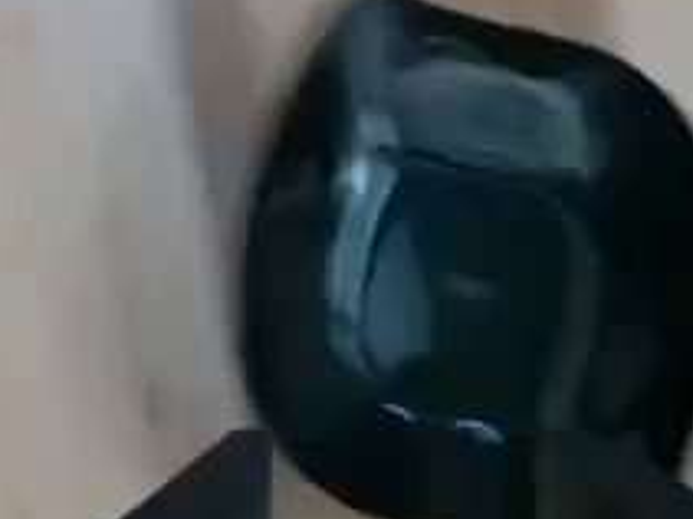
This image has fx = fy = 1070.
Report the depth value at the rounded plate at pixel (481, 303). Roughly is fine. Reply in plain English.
Roughly 175 mm from the viewpoint.
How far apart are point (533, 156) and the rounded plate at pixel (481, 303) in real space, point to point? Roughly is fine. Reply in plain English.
My estimate is 26 mm.
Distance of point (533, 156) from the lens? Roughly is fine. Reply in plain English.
Its depth is about 177 mm.
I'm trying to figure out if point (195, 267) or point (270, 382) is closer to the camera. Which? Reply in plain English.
Point (270, 382) is the nearer one.
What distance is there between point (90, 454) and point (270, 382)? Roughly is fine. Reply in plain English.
Just about 45 mm.
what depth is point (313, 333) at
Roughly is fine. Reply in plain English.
Depth: 173 mm.
